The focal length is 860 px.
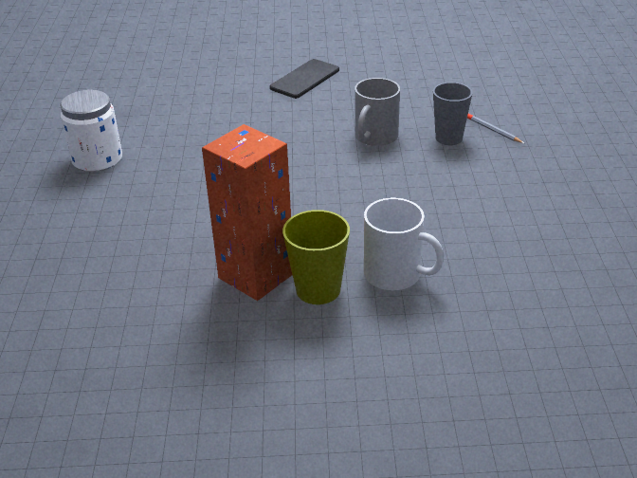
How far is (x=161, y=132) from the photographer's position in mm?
1512

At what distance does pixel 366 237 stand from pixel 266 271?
0.460 ft

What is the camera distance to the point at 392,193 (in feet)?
4.423

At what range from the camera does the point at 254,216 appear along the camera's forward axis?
1.078m

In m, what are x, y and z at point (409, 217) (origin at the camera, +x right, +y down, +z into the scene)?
(0.126, -0.029, 1.175)

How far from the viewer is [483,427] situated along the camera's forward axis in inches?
38.46

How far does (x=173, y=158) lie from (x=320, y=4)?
0.684m

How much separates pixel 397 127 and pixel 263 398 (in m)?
0.618

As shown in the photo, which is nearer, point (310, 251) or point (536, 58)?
point (310, 251)

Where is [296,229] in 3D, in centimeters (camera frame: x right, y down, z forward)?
(-3.0, -1.3, 114.2)

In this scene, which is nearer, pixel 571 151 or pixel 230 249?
pixel 230 249

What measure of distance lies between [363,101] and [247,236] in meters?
0.427

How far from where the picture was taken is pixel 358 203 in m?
1.330

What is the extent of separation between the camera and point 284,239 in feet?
3.616

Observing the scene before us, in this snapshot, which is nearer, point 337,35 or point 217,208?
point 217,208

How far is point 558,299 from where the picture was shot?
3.754ft

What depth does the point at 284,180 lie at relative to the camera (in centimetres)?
109.7
